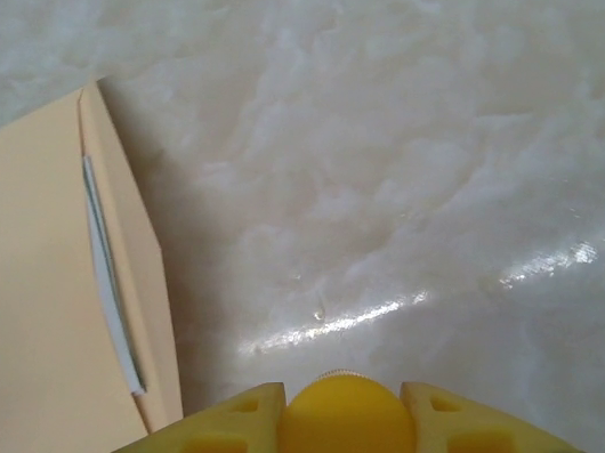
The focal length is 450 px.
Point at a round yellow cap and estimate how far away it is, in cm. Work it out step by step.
Pixel: (347, 436)
Edge pixels: (279, 439), (416, 439)
Size in the image = 416 - 279 = 137 px
Physical size ≈ 2.2 cm
Depth = focal length * physical size / size in the image = 450 * 2.2 / 137 = 7.2 cm
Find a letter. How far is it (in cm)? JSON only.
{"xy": [111, 282], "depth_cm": 22.2}
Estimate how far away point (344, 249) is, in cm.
19.6
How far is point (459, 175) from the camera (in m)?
0.186
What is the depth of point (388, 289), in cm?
19.0
